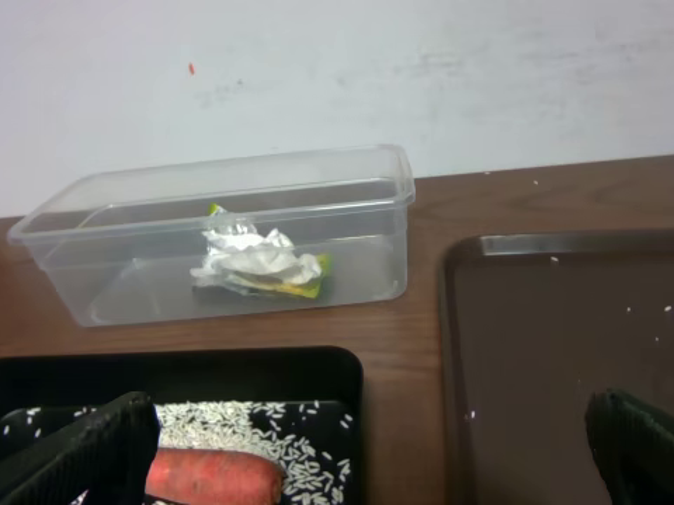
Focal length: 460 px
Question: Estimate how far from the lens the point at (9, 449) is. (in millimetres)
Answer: Approximately 311 millimetres

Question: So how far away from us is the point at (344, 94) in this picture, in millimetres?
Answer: Approximately 560 millimetres

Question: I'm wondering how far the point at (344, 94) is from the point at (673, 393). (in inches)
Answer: Approximately 17.9 inches

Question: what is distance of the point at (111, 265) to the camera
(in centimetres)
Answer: Approximately 37.5 centimetres

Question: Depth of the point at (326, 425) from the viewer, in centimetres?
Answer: Approximately 29.1 centimetres

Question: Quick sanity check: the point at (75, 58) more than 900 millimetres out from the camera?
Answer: No

